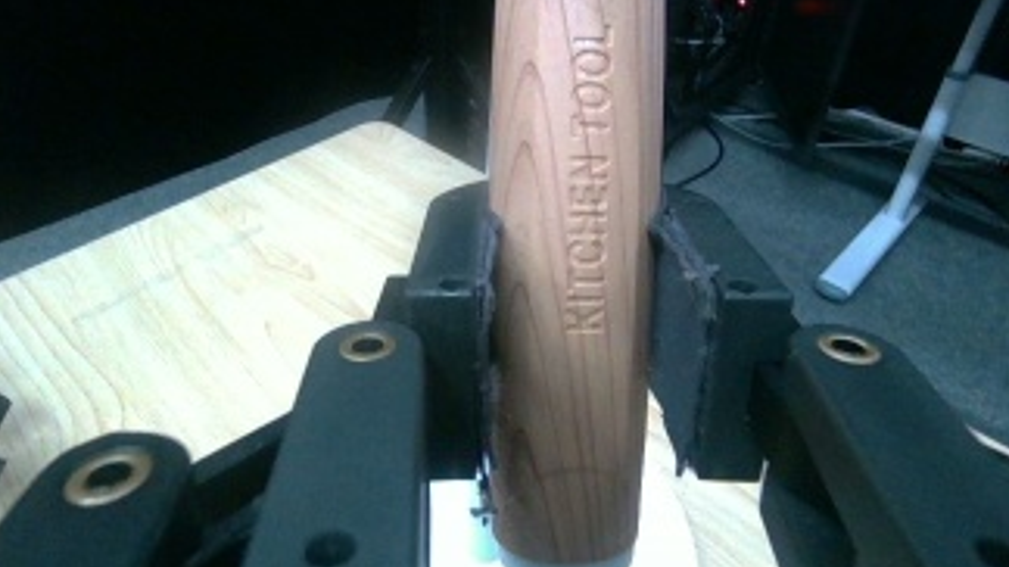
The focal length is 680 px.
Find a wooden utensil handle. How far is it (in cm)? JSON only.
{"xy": [580, 29], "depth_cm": 8.9}
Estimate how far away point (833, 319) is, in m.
1.278
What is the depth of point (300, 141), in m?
1.747
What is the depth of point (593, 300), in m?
0.092
